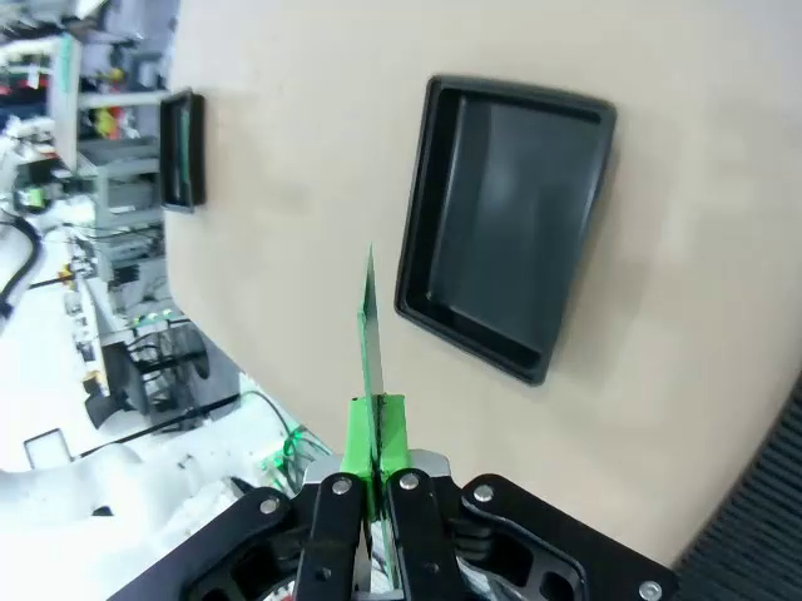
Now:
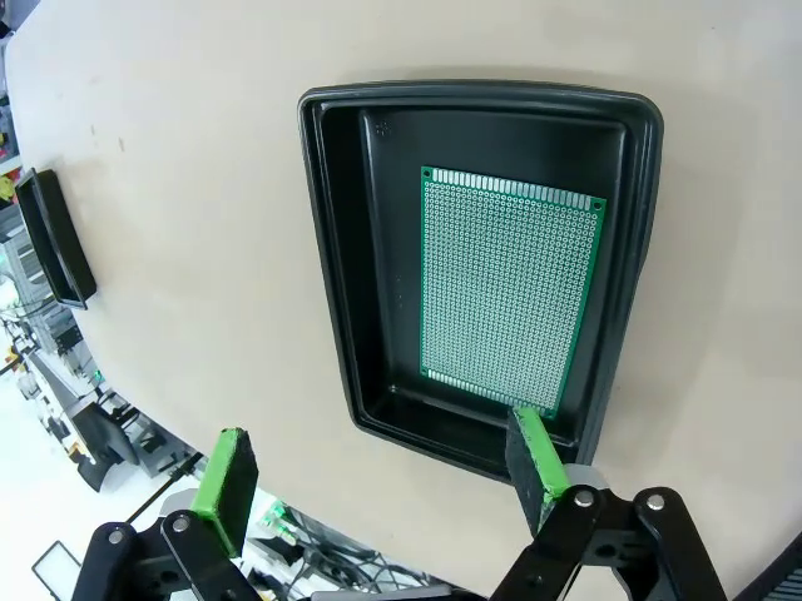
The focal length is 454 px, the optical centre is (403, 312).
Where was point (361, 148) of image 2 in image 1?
[456, 120]
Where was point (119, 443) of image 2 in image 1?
[135, 391]
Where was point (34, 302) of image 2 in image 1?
[108, 229]
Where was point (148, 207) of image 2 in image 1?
[286, 139]
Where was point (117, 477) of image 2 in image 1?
[119, 424]
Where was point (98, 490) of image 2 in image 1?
[97, 427]
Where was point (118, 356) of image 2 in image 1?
[197, 266]
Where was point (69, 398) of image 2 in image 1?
[106, 328]
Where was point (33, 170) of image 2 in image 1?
[189, 90]
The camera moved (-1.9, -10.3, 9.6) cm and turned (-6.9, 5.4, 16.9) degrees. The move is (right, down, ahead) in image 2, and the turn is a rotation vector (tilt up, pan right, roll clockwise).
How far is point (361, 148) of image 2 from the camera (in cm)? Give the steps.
In image 1: (456, 120)
Lens distortion: too large to triangulate
Depth ≈ 19.8 cm
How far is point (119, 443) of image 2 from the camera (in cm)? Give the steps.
In image 1: (135, 391)
Lens distortion: too large to triangulate
Depth ≈ 236.9 cm
